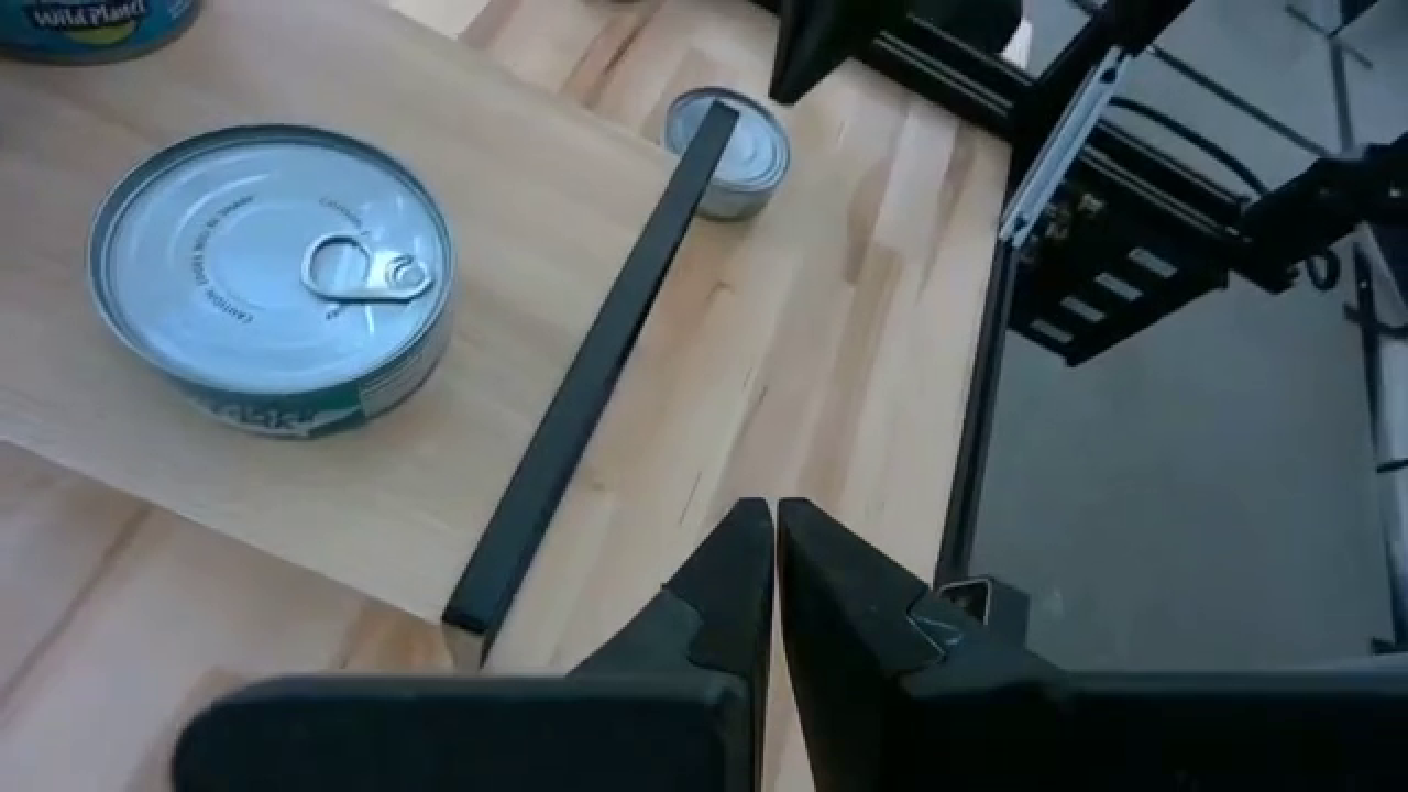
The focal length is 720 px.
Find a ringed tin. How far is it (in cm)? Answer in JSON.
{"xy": [271, 249], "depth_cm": 18.9}
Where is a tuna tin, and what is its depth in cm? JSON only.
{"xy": [751, 172], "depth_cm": 43.1}
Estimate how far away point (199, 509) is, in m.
0.184
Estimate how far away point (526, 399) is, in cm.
22.2
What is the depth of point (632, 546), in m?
0.363
